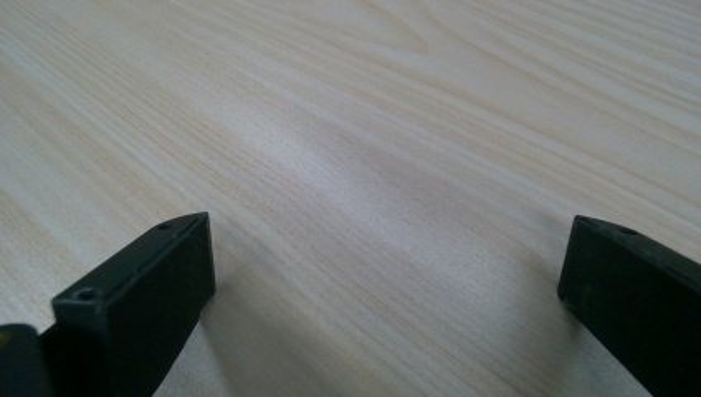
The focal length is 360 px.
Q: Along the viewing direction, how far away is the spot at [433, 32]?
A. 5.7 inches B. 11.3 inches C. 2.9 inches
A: A. 5.7 inches
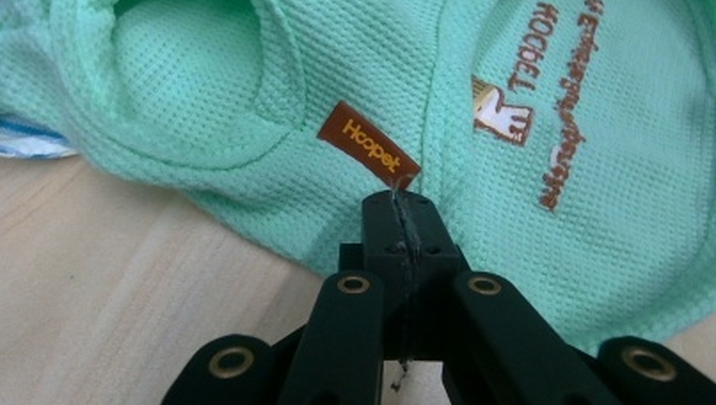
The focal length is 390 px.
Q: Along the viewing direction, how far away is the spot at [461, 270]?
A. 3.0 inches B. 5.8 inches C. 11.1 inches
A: A. 3.0 inches
